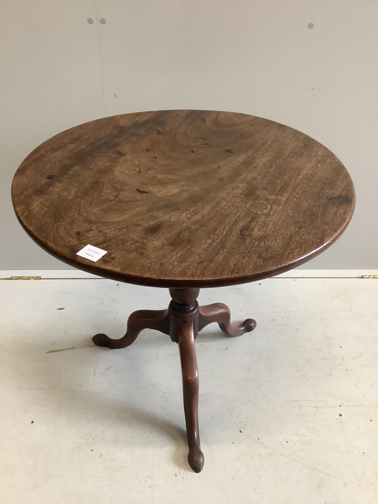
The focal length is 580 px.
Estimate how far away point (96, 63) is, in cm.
184.4
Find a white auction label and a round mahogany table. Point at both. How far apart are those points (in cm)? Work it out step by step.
White auction label: at (91, 253), depth ≈ 117.7 cm
Round mahogany table: at (183, 213), depth ≈ 128.9 cm
Offset in the image plane ≈ 20.3 cm
Depth offset = 128.9 - 117.7 = 11.2 cm
Straight-line distance = √(offset in the image plane² + depth offset²) = √(20.3² + 11.2²) = 23.2 cm
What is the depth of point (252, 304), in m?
2.105
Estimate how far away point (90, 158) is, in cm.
147.8
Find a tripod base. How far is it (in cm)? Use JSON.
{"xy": [183, 335], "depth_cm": 164.5}
